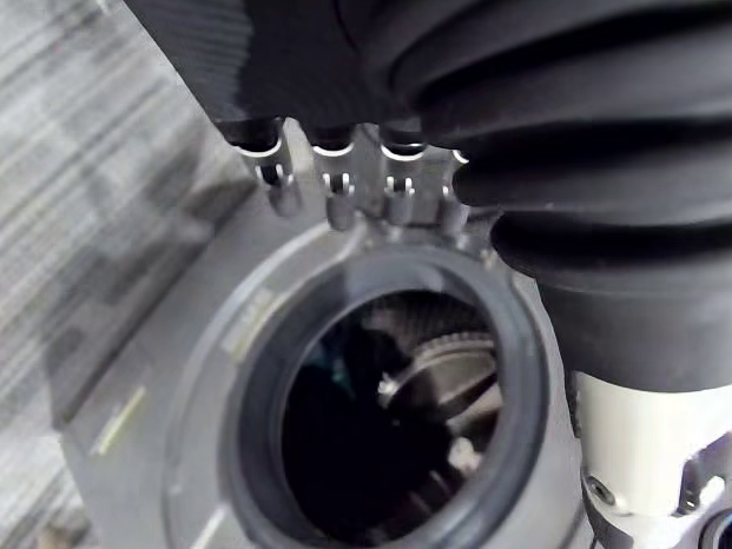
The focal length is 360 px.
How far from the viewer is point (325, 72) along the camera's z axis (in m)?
0.08

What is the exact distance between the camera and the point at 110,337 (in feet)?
1.93

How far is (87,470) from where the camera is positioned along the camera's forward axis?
0.47 meters

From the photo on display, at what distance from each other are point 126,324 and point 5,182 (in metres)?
0.25

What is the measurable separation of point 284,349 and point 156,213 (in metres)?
0.34

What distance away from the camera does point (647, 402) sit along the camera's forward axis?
0.06 metres

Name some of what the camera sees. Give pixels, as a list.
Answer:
- drum (377,428)

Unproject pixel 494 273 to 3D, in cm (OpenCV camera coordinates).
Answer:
(12.7, 0.0, 34.8)

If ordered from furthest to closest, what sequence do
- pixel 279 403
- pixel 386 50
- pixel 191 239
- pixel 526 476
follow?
pixel 191 239 → pixel 279 403 → pixel 526 476 → pixel 386 50

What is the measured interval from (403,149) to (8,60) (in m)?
0.60

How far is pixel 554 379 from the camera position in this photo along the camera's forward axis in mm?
265

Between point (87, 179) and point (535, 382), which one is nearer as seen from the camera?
point (535, 382)

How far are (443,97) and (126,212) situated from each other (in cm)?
64.4

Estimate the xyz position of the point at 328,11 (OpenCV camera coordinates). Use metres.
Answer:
(-0.006, -0.044, 0.061)

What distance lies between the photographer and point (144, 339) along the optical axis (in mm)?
581

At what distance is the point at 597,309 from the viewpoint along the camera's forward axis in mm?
61

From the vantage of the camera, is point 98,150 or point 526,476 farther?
point 98,150

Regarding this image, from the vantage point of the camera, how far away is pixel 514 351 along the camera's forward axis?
29.6cm
